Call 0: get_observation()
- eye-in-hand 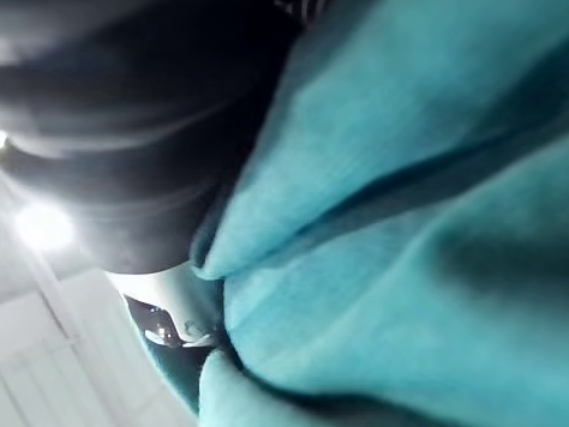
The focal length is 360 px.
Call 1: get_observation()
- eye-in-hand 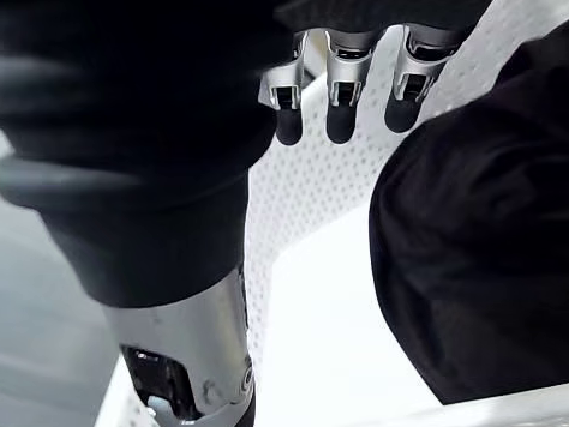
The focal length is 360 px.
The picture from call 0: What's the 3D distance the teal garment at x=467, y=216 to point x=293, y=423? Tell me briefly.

Around 0.06m, point to point.

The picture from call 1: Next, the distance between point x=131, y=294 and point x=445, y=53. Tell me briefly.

Estimated: 0.11m.

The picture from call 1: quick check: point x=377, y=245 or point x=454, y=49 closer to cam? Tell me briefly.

point x=454, y=49

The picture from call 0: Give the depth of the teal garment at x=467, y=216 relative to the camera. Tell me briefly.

0.05m from the camera.

